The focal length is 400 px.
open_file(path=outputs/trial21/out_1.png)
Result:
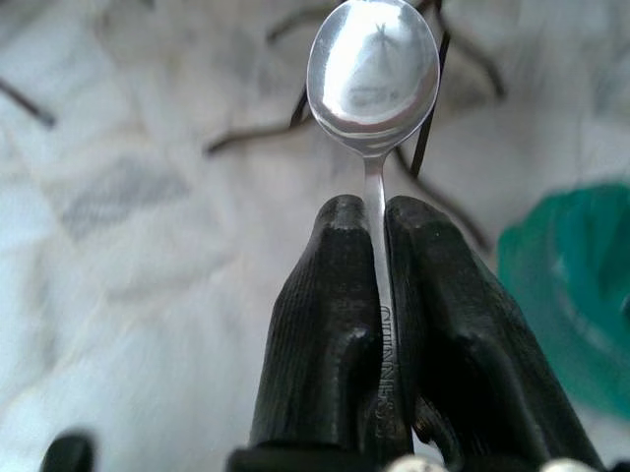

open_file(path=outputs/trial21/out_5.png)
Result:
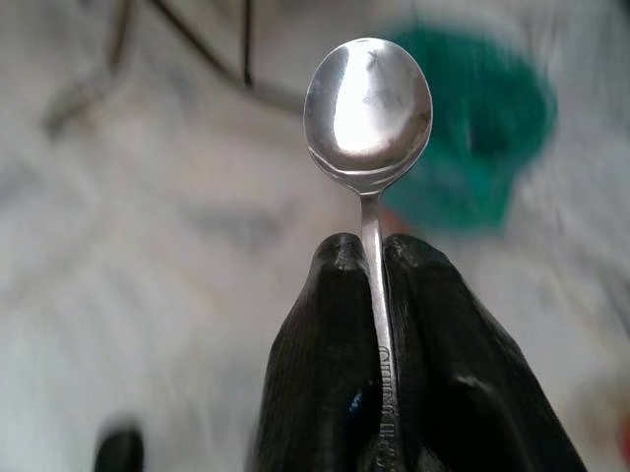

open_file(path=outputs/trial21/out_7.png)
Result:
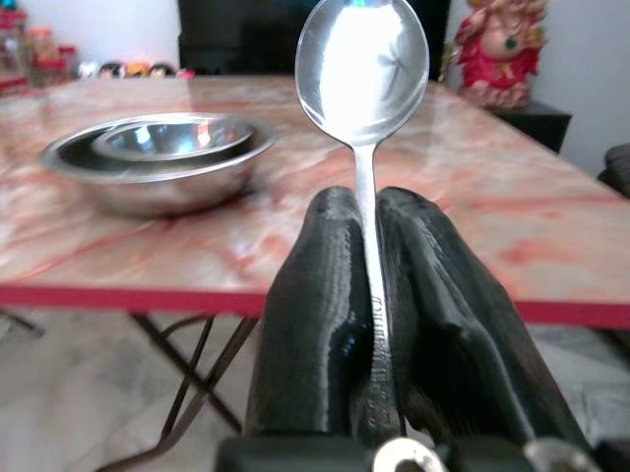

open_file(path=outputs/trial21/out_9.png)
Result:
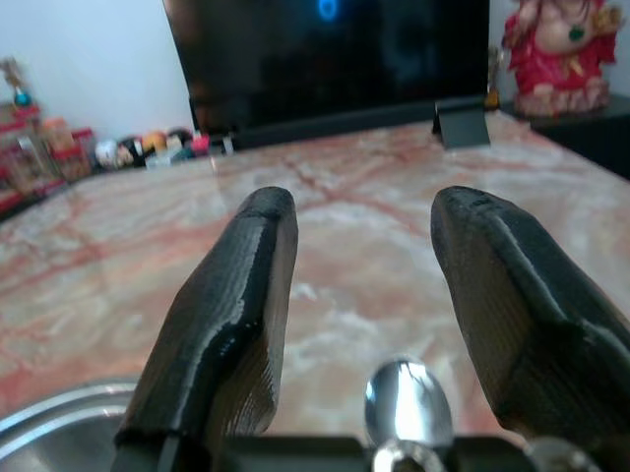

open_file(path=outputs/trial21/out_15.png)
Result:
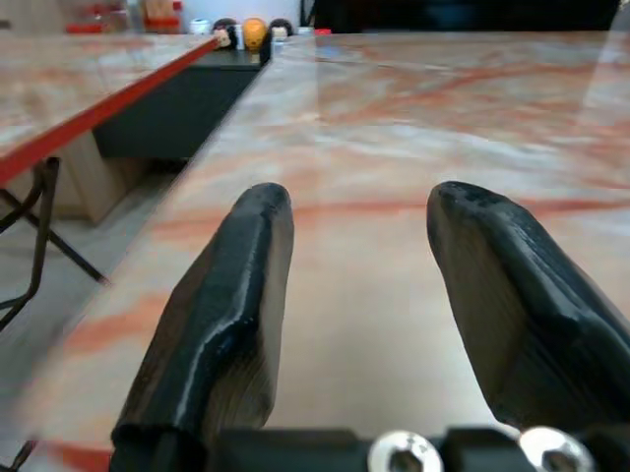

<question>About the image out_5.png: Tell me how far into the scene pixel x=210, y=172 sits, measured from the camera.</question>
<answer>81.4 centimetres</answer>
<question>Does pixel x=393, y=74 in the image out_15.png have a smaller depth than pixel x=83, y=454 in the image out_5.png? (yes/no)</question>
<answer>yes</answer>
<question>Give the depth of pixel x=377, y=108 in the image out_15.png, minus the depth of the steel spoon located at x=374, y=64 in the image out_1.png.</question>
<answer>25.9 centimetres</answer>
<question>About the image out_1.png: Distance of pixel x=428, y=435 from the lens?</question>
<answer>6.5 centimetres</answer>
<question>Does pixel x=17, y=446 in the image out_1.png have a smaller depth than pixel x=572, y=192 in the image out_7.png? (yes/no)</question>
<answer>no</answer>
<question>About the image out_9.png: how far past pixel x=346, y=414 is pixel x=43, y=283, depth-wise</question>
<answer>21.6 centimetres</answer>
